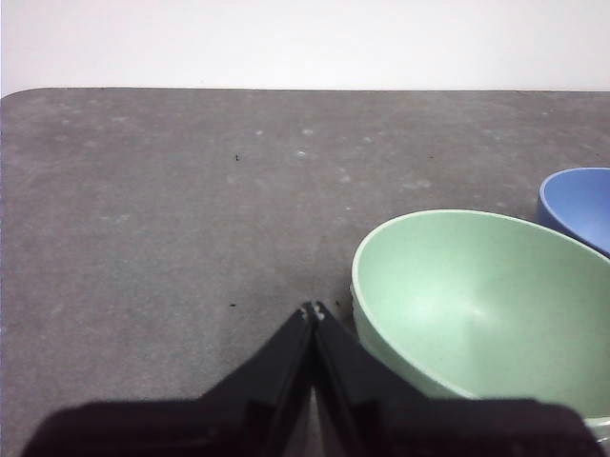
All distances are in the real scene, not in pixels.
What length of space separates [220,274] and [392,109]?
480 millimetres

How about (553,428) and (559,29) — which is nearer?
(553,428)

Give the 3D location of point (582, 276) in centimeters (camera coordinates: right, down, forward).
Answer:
(15.5, 2.7, 25.0)

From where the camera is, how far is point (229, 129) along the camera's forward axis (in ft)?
1.940

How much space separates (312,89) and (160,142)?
338 millimetres

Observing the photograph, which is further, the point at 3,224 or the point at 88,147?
the point at 88,147

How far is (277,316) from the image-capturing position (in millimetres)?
299

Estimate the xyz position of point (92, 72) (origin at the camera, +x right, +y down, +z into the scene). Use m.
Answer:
(-0.363, -0.259, 0.719)

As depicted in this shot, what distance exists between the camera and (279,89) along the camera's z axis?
0.775 metres

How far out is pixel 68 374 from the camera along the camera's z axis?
0.253 meters

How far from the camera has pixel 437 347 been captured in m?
0.270

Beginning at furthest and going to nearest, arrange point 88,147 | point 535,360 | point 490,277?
point 88,147 → point 490,277 → point 535,360

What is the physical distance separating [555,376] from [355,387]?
20.6 cm

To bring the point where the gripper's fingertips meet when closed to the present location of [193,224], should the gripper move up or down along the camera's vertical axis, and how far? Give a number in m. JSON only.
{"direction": "up", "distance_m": 0.031}

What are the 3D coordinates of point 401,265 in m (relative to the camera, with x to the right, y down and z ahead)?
(0.056, 0.023, 0.272)

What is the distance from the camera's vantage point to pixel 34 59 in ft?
2.280

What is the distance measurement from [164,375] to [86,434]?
0.723 ft

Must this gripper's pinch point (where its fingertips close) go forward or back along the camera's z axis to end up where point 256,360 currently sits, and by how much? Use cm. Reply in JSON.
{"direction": "back", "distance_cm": 3.9}

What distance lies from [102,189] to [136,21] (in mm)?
391

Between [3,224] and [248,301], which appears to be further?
[3,224]

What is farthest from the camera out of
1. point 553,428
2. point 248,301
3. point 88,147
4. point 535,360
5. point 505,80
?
point 505,80

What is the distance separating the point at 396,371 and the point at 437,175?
1.162 ft

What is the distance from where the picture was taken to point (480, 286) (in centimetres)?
28.6

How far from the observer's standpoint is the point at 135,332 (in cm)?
28.1

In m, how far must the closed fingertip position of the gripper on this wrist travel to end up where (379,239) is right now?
0.131

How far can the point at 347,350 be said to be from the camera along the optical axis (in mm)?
98

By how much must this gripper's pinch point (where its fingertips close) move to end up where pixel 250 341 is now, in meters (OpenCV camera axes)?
(-0.040, 0.046, 0.147)
